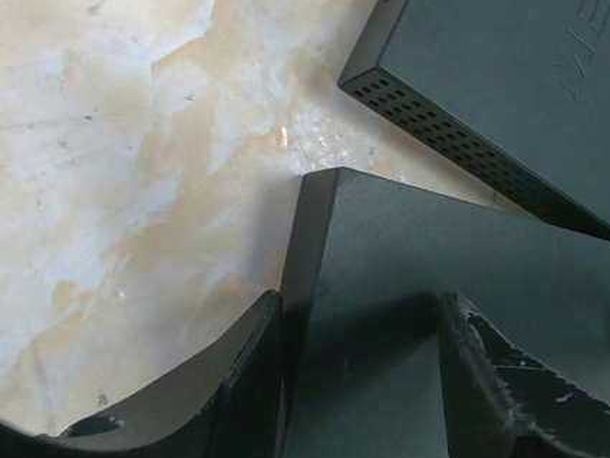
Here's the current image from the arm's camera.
1. Can you tell how far the spot at (201, 422) is from the camera?
(A) 5.2 inches
(B) 3.0 inches
(B) 3.0 inches
2. How do the spot at (253, 437) and the spot at (36, 309) compare, which is closer to the camera?
(A) the spot at (253, 437)
(B) the spot at (36, 309)
(A) the spot at (253, 437)
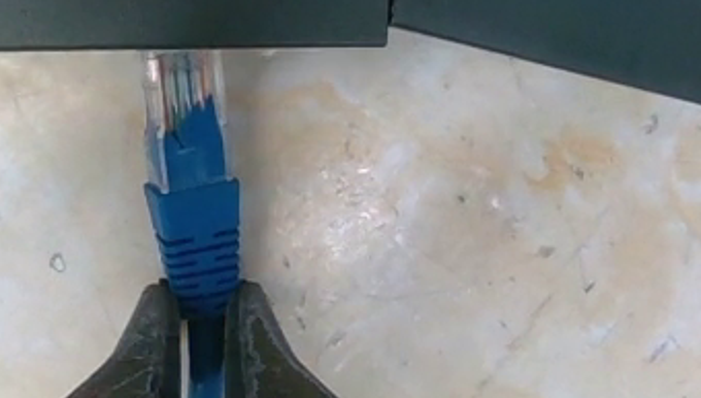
3. Can you tell how far the spot at (652, 283) is from the camera?
(A) 3.3 inches
(B) 6.6 inches
(B) 6.6 inches
